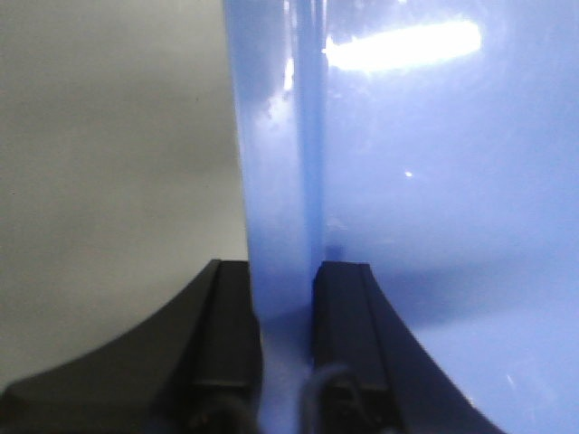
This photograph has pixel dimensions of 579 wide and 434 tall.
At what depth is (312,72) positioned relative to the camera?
117 mm

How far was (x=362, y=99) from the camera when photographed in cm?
11.8

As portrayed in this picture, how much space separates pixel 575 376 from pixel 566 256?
0.044 m

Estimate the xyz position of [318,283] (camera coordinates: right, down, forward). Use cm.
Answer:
(0.9, 2.0, 10.2)

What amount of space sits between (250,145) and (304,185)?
1.6cm

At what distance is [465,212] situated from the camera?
128mm

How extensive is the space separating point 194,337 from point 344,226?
6.3 cm

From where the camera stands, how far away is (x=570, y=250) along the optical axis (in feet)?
0.436

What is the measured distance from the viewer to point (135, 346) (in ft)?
0.242

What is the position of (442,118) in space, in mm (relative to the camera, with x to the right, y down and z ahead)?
(43, -21, 119)

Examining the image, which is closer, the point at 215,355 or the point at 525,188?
the point at 215,355

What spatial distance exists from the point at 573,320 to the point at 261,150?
0.117 m

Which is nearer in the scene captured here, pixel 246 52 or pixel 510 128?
pixel 246 52

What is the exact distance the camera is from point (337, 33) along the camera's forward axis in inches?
4.52

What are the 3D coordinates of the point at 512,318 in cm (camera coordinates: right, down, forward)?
(7.2, 3.8, 13.9)

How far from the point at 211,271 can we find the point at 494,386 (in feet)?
0.347

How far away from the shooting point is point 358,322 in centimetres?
8.6

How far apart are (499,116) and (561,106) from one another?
0.017m

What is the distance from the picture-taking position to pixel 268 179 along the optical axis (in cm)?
9.4

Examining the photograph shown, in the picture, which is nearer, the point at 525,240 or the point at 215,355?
the point at 215,355

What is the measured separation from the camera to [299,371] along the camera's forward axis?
0.102m
